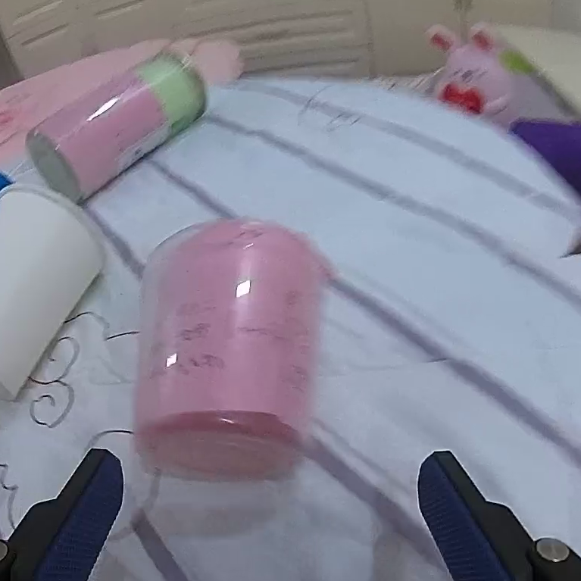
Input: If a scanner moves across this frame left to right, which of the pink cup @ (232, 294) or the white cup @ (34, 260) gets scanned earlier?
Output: The white cup
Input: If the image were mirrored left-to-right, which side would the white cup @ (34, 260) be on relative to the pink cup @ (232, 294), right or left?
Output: Right
